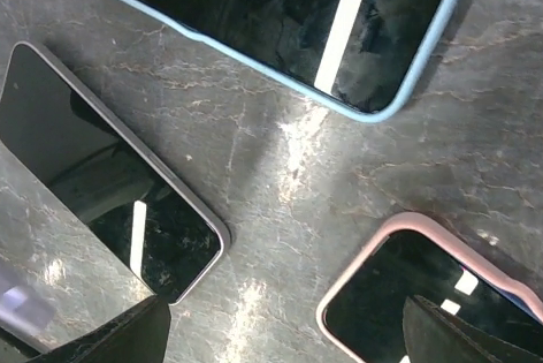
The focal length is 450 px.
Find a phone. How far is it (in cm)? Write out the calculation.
Position in the image: (54, 125)
Edge pixels: (5, 77), (205, 273)
Span in pixels = √((205 − 5)² + (273 − 77)²) = 280 px
Real span ≈ 14.7 cm
Depth = focal length × real span ÷ span in pixels = 450 × 14.7 ÷ 280 = 23.6 cm
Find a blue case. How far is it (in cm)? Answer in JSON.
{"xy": [144, 7], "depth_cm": 18.2}
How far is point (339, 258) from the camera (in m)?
0.21
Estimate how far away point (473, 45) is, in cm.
15.0
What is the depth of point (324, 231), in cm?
20.4
